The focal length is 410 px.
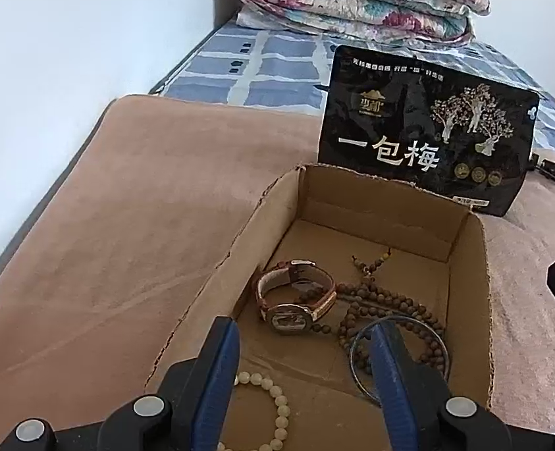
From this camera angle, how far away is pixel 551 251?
384 mm

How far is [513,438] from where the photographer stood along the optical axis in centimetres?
6.6

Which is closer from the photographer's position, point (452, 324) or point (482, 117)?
point (452, 324)

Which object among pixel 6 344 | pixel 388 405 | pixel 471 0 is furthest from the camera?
pixel 471 0

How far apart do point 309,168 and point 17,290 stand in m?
0.28

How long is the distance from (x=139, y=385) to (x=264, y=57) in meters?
0.77

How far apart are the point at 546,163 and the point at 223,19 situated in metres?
1.02

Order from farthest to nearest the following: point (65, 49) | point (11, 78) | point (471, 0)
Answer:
point (471, 0) → point (65, 49) → point (11, 78)

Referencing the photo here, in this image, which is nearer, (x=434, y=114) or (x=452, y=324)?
(x=452, y=324)

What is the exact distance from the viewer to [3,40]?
0.27 m

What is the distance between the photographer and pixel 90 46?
0.43 meters

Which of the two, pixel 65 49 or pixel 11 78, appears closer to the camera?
pixel 11 78

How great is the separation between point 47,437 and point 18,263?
306 millimetres

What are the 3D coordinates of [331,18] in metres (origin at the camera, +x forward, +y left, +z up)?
(1.021, -0.144, 0.578)

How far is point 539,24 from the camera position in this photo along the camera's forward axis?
1323 mm

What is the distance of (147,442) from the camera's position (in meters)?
0.07

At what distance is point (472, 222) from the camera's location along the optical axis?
0.32 metres

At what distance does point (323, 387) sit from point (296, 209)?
0.18 m

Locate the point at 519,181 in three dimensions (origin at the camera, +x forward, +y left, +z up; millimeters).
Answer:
(394, -270, 50)

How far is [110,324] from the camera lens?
27.9 centimetres

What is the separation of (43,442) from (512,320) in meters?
0.35

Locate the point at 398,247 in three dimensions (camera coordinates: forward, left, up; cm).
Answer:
(36.1, -11.1, -2.0)

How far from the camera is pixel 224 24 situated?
1.12 metres
